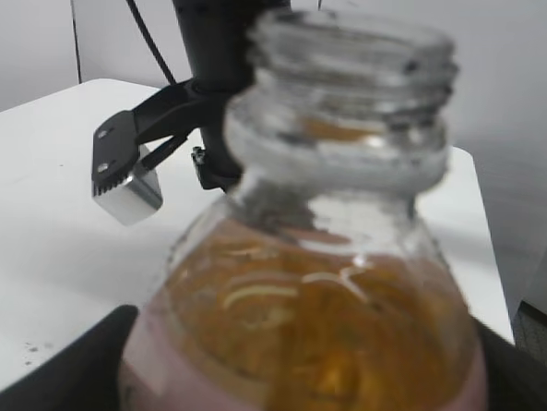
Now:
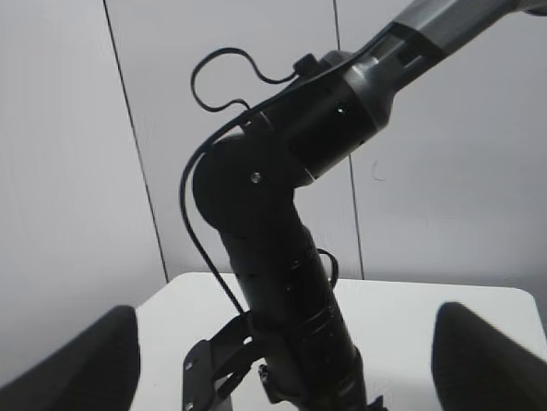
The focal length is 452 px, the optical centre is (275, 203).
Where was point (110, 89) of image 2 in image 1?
out of view
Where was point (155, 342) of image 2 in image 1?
[59, 130]
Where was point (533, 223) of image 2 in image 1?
[495, 79]
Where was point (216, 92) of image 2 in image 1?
out of view
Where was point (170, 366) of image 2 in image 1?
[75, 153]
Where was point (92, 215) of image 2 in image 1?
out of view
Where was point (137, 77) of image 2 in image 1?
out of view
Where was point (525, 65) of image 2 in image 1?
out of view
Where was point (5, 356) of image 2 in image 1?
out of view
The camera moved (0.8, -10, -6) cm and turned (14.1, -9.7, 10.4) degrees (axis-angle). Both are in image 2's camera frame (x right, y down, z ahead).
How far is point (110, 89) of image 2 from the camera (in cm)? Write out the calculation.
In image 1: out of view, so can't triangulate
Depth by eye ~ 75.9 cm
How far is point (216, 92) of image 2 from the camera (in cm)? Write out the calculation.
In image 1: out of view, so can't triangulate
Depth by eye ~ 72.7 cm
